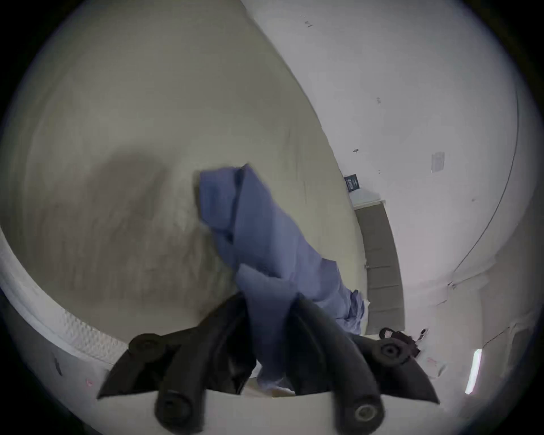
By my estimate, the spot at pixel (234, 159) is twenty centimetres from the camera.
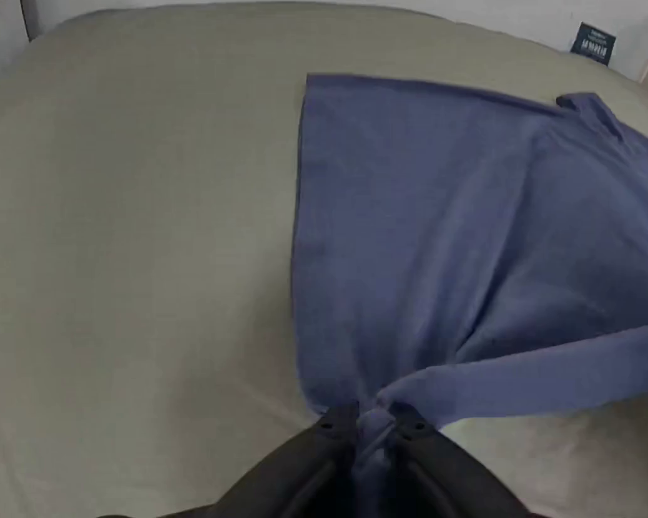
By my estimate, the spot at pixel (470, 131) is thirty-seven centimetres from the camera.
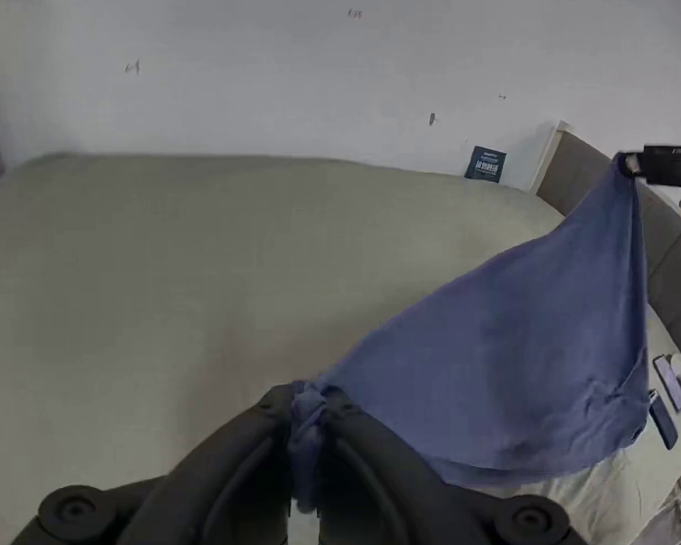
By my estimate, the spot at pixel (207, 212) is sixty-one centimetres from the camera.
